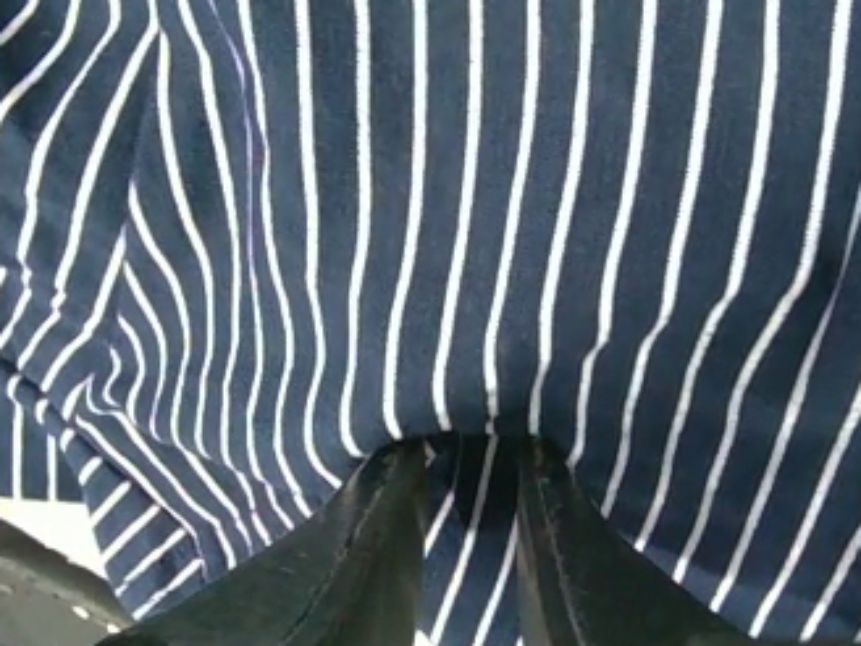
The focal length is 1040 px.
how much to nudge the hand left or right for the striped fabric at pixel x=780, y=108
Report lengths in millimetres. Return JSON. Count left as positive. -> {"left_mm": -32}
